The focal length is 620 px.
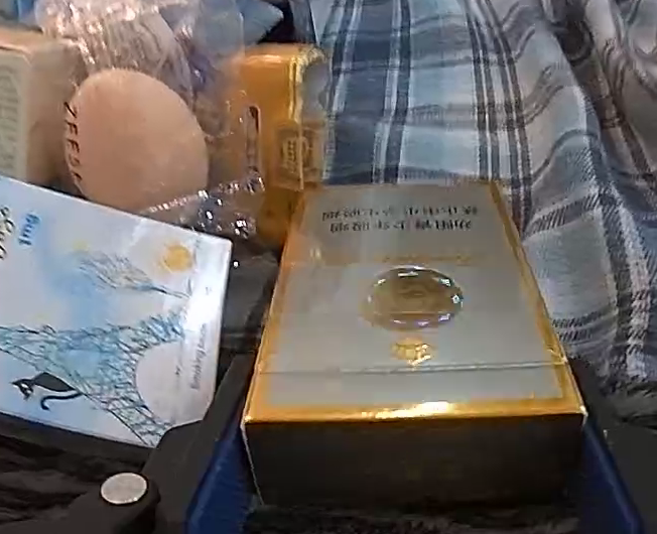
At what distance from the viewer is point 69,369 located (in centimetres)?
11.8

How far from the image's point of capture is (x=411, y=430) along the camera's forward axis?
0.095 metres

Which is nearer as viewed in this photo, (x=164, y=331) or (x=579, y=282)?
(x=164, y=331)

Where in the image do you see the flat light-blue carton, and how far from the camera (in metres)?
[27, 289], 0.124 metres

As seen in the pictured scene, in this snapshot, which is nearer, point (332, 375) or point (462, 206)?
point (332, 375)

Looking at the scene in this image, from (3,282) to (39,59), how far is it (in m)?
0.063

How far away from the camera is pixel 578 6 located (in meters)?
0.213

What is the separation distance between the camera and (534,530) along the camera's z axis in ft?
0.325

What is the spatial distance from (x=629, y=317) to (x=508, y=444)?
0.196 ft

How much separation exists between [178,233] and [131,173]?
21 mm

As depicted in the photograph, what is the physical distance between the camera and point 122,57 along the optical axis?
151 mm

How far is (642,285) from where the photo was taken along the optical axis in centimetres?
13.6

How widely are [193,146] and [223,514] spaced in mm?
100

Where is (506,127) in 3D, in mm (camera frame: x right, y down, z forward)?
(63, -50, 211)

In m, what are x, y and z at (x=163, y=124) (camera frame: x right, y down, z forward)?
(-0.042, -0.035, 0.151)

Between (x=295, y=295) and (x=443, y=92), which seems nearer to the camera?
(x=295, y=295)

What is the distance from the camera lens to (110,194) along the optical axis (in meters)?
0.150

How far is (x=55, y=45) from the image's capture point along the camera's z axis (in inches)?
5.92
